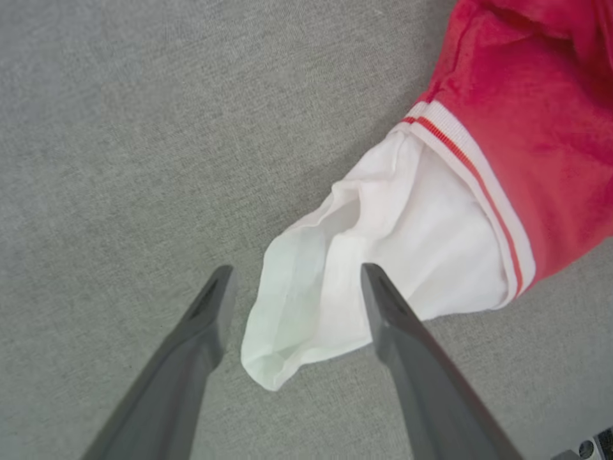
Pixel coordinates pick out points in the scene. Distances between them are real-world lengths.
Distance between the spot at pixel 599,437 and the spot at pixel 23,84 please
39.9 centimetres

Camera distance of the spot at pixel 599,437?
18.9 centimetres

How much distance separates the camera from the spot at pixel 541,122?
12.7 centimetres

